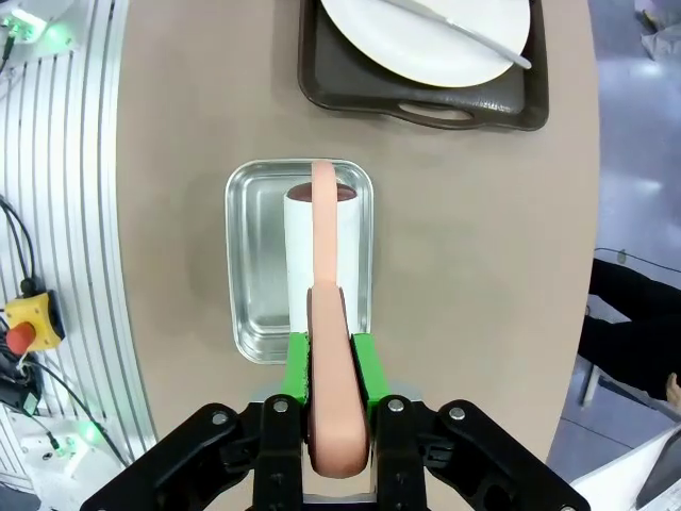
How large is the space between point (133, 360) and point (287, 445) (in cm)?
53.7

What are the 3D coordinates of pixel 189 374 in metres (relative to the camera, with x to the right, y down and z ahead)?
(-0.167, 0.123, 0.391)

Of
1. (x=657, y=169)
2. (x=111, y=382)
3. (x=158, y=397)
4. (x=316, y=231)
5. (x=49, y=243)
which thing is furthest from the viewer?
(x=657, y=169)

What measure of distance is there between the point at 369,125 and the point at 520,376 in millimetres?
385

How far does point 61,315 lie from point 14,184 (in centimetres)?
21.6

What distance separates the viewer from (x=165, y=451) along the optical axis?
0.272 ft

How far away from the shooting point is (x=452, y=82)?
35.9 centimetres

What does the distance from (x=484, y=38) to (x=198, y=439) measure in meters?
0.44

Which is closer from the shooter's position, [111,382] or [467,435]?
[467,435]

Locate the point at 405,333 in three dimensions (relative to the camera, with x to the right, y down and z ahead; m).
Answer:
(0.072, 0.081, 0.431)

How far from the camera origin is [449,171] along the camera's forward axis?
1.316ft

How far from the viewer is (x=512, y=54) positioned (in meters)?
0.36

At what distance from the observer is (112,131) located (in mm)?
445

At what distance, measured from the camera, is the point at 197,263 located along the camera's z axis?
369 millimetres

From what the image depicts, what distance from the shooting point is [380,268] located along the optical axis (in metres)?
0.41

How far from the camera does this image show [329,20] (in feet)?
1.11

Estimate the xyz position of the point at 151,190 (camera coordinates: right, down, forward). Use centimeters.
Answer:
(-18.8, -7.1, 34.5)

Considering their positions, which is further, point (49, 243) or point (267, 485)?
point (49, 243)

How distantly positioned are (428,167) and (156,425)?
428mm

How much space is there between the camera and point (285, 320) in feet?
1.31

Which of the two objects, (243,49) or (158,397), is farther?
(158,397)

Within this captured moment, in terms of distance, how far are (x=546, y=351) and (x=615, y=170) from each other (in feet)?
4.85

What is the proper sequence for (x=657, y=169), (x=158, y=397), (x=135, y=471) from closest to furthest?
(x=135, y=471), (x=158, y=397), (x=657, y=169)
